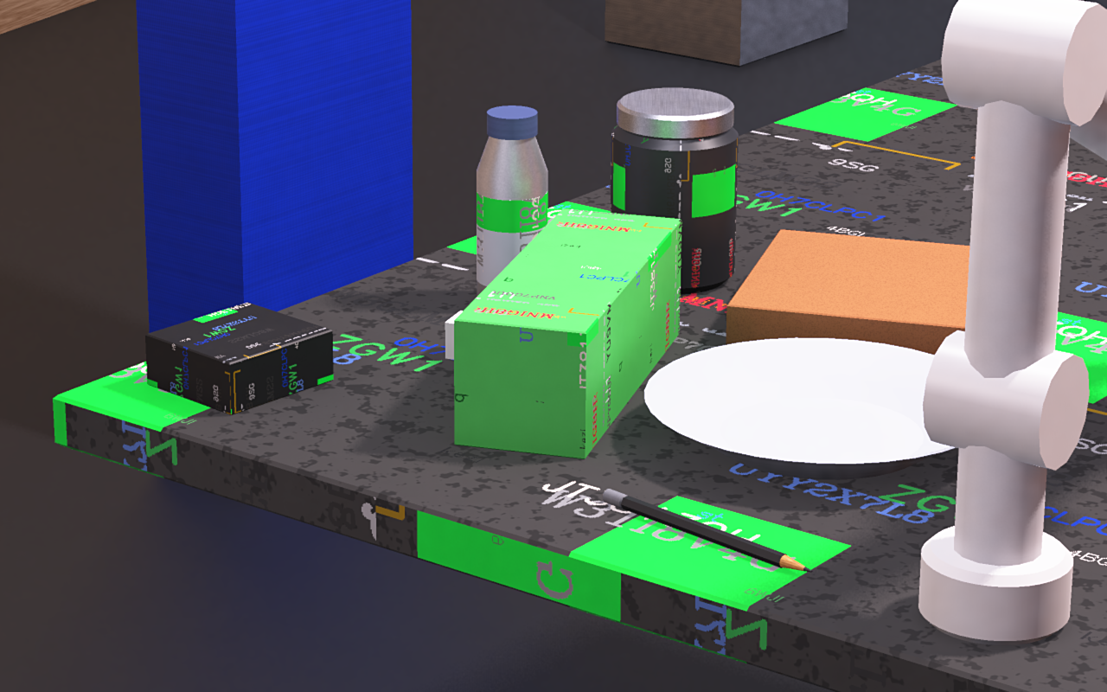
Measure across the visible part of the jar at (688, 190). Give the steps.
Actual size ≈ 7.6 cm
Endpoints: (611, 189), (736, 192)
Apparent size = sqrt((736 - 611)^2 + (192 - 189)^2) = 125 px
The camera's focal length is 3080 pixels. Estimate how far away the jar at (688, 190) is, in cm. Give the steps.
Distance = focal length * actual size / apparent size = 3080 * 7.6 / 125 = 187.3 cm
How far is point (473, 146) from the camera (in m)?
4.54
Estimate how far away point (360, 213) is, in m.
3.30
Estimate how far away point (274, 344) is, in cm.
170.5
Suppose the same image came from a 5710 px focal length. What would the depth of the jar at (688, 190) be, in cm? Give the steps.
Distance = focal length * actual size / apparent size = 5710 * 7.6 / 125 = 347.2 cm
